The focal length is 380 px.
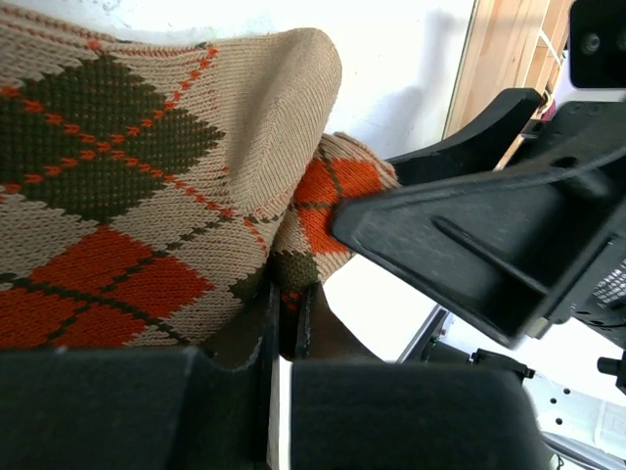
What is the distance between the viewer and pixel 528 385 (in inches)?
18.23

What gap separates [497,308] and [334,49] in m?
0.111

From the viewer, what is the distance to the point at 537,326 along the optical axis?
5.66 inches

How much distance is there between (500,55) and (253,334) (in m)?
0.301

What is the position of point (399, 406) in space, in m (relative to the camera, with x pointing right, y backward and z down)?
(0.007, -0.030, 0.013)

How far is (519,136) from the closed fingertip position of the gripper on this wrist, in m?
0.139

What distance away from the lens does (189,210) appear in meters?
0.102

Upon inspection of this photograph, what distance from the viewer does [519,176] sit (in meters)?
0.126

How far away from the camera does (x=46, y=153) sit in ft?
0.234

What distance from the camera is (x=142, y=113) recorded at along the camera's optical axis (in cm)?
8.4

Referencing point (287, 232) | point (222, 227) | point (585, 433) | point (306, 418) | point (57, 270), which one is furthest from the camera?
point (585, 433)

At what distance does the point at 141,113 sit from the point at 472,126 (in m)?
0.156

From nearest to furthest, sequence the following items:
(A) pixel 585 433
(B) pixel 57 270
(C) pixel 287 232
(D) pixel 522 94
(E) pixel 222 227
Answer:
(B) pixel 57 270
(E) pixel 222 227
(C) pixel 287 232
(D) pixel 522 94
(A) pixel 585 433

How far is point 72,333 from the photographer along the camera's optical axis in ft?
0.288

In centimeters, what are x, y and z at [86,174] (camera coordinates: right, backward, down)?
(-4.7, -7.8, -1.3)

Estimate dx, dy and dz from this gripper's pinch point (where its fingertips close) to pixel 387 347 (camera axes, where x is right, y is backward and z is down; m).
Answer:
(0.085, -0.248, 0.096)

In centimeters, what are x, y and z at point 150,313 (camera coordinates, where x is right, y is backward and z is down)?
(-4.3, -10.1, 2.0)

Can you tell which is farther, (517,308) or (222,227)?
(517,308)

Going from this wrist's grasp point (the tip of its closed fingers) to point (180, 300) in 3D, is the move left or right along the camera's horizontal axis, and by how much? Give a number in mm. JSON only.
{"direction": "left", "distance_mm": 30}

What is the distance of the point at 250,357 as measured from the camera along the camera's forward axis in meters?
0.070

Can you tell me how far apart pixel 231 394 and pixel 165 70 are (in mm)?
73

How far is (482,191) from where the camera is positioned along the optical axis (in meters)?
0.130

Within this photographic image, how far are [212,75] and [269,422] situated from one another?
0.267 feet

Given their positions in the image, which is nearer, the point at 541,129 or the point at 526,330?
the point at 526,330

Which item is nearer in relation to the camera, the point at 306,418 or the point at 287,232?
the point at 306,418

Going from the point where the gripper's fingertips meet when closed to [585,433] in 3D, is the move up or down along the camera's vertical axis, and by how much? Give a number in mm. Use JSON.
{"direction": "down", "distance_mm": 197}

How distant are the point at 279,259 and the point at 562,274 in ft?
0.324
